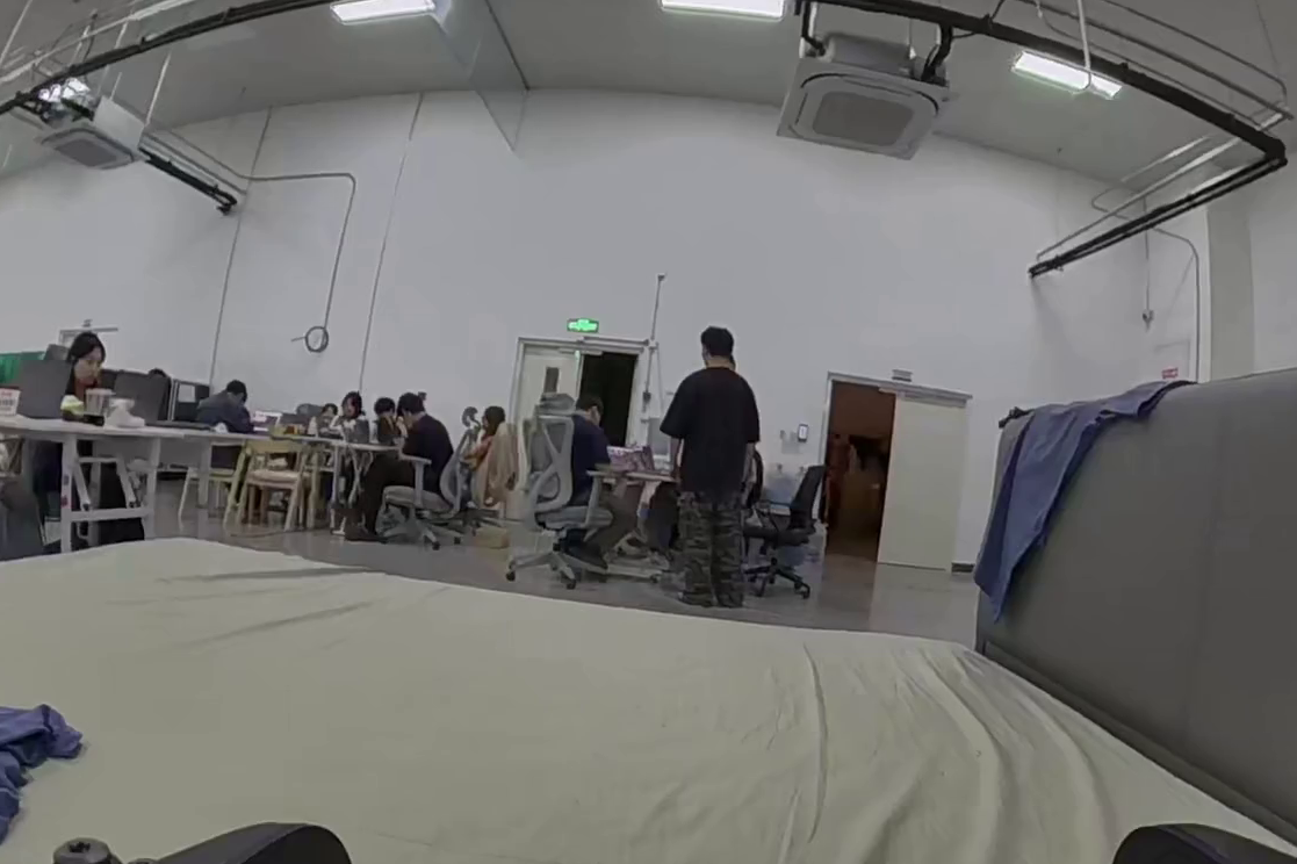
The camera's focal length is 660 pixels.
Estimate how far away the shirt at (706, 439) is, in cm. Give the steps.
True size ≈ 75.2 cm
Endpoints: (691, 491), (729, 368)
Apparent size = √((729 − 691)² + (491 − 368)²) = 129 px
Distance from the camera = focal length × true size ÷ apparent size = 660 × 75.2 ÷ 129 = 384.7 cm
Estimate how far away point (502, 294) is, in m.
7.09
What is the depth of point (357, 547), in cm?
427.3
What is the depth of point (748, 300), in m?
7.23
